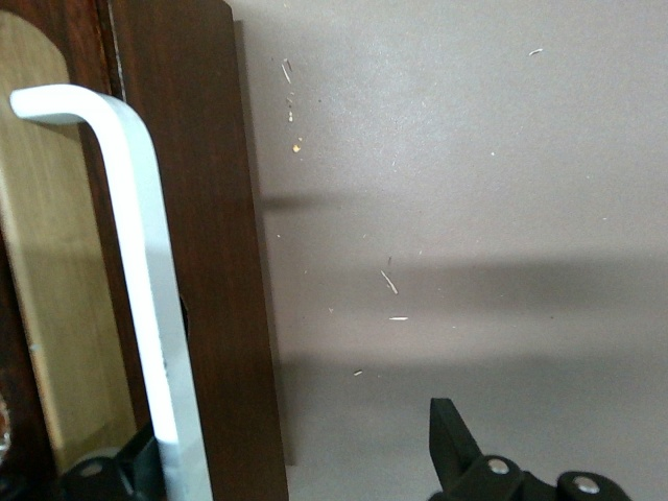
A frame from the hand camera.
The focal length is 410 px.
Input: Give me the side offset to the white handle at (137, 262), measured from the fingertips.
[A] 4.4 centimeters right [B] 4.4 centimeters left
Output: [B]
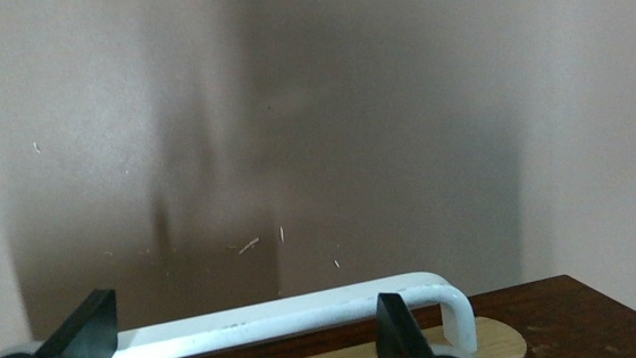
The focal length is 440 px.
Input: Give me the side offset to the white handle at (284, 321), measured from the fingertips. Answer in centimeters.
Output: 1.3 centimeters right
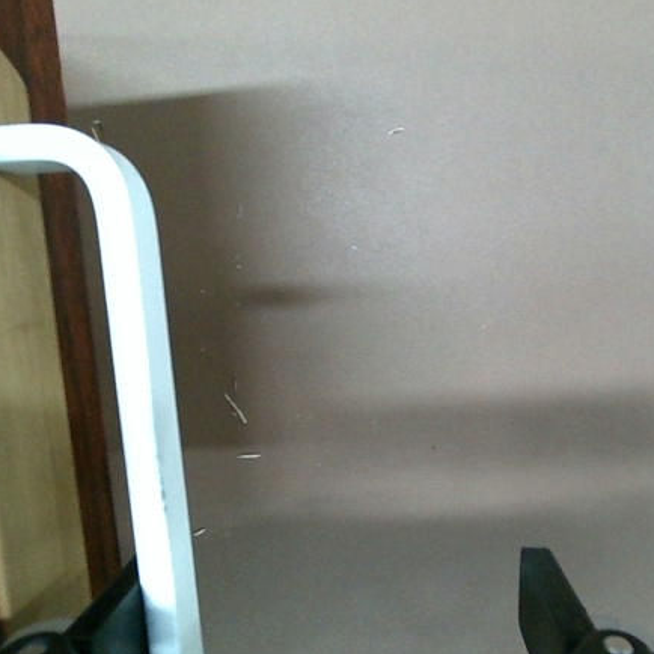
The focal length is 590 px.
Input: Give me the side offset to the handle at (149, 425), measured from the fingertips.
[A] 3.8 centimeters right [B] 3.8 centimeters left
Output: [B]
